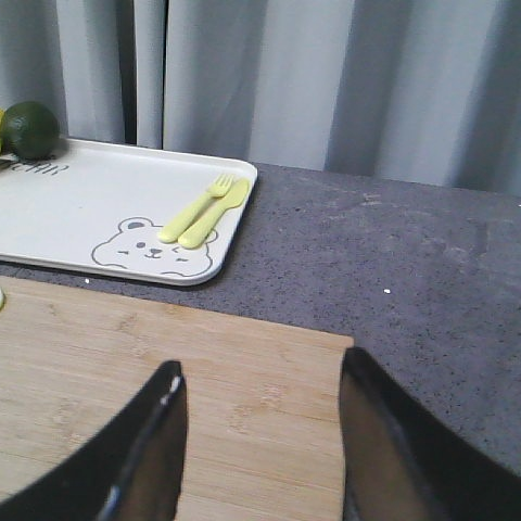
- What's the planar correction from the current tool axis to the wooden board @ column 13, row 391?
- It's 16.2 centimeters to the left and 13.7 centimeters down.
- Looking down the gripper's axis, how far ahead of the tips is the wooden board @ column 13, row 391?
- 19.4 centimeters more.
